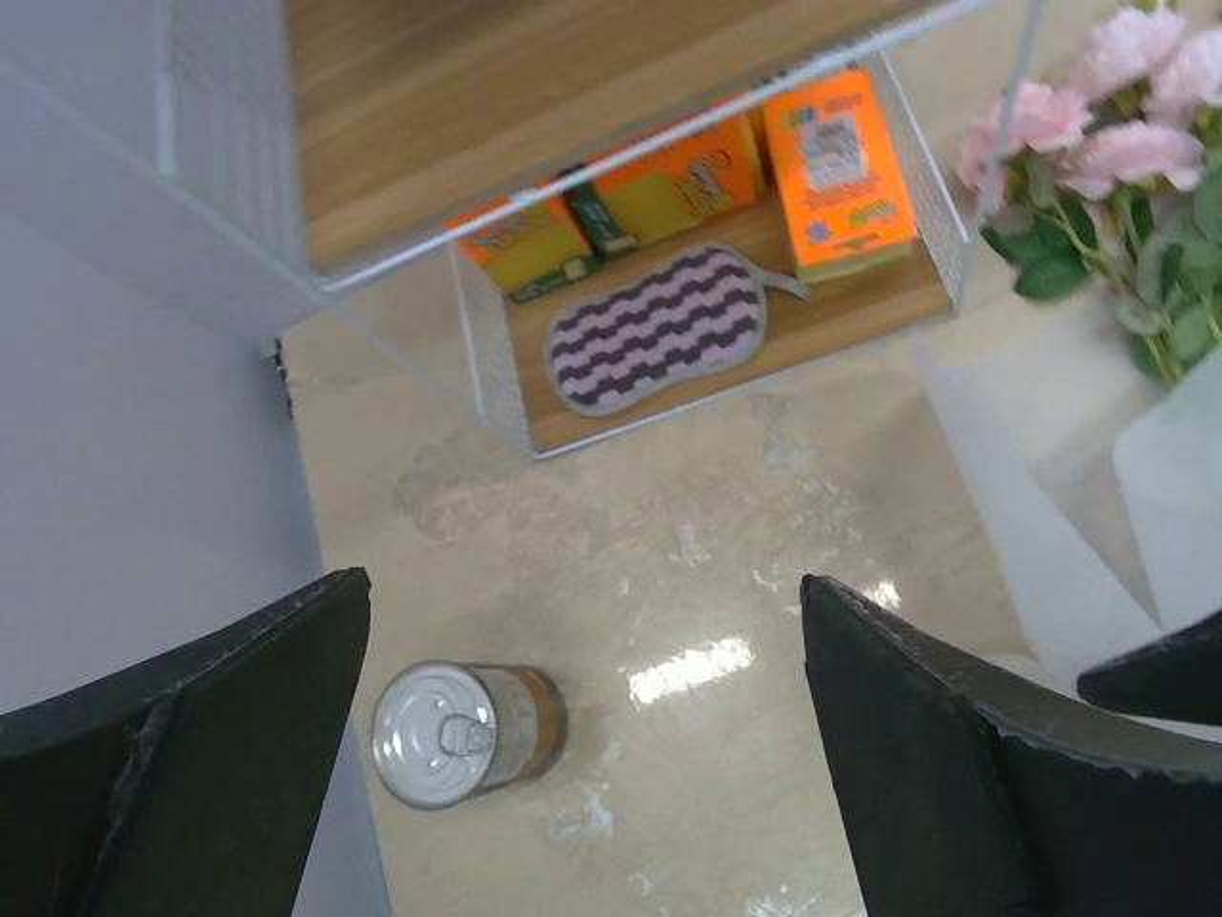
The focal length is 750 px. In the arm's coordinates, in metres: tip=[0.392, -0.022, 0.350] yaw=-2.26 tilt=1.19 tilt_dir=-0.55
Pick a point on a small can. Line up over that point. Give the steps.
Small can: at (461, 730)
Going straight down, the gripper lands at: (775, 671)
Offset right in the picture ≈ -0.152 m
Offset up in the picture ≈ -0.033 m
Picture right, in the arm's axes = (cos(yaw), sin(yaw)) = (cos(-2.26), sin(-2.26)) = (-0.636, -0.772)
Picture up, in the arm's axes = (-sin(yaw), cos(yaw)) = (0.772, -0.636)
Move = offset right × picture right + offset up × picture up = -0.152 × (-0.636, -0.772) + (-0.033) × (0.772, -0.636) = (0.071, 0.138) m
New position = tip + move = (0.392, -0.022) + (0.071, 0.138) = (0.463, 0.116) m
Distance to move = √(0.071² + 0.138²) = 0.155 m
Already lined up (within 0.02 m)? 0.155 ≥ 0.02, so no
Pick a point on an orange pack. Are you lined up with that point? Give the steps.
Orange pack: at (837, 170)
Going straight down, the gripper lands at: (775, 671)
Offset right in the picture ≈ 0.064 m
Offset up in the picture ≈ 0.294 m
Picture right, in the arm's axes = (cos(yaw), sin(yaw)) = (cos(-2.26), sin(-2.26)) = (-0.636, -0.772)
Picture up, in the arm's axes = (-sin(yaw), cos(yaw)) = (0.772, -0.636)
Move = offset right × picture right + offset up × picture up = 0.064 × (-0.636, -0.772) + 0.294 × (0.772, -0.636) = (0.186, -0.236) m
New position = tip + move = (0.392, -0.022) + (0.186, -0.236) = (0.578, -0.258) m
Distance to move = √(0.186² + (-0.236)²) = 0.300 m
Lined up (within 0.02 m)? 0.300 ≥ 0.02, so no
